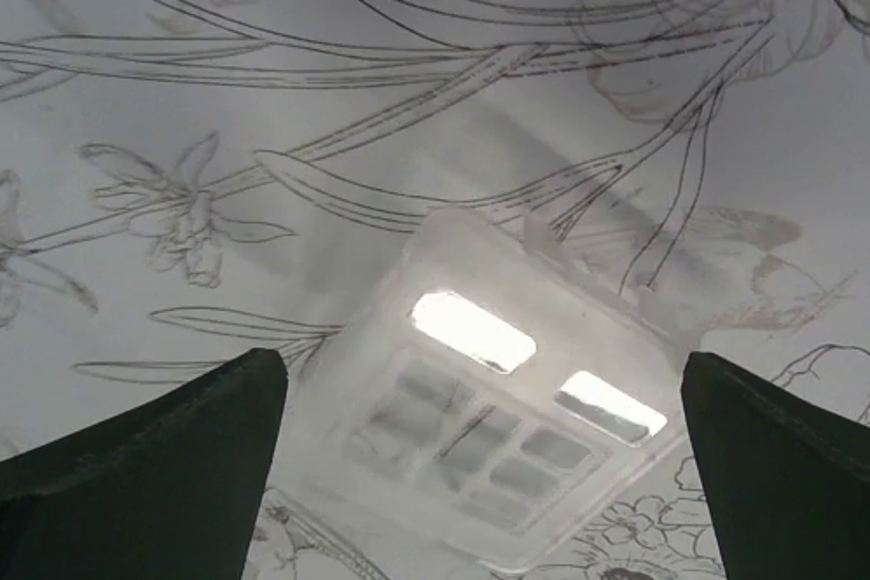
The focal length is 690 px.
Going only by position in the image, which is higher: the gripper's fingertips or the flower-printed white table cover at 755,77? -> The flower-printed white table cover at 755,77
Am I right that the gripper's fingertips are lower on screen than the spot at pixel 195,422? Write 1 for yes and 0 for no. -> 0
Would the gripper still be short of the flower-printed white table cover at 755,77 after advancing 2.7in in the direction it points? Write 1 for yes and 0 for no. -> 0
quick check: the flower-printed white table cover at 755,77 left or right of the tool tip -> Right
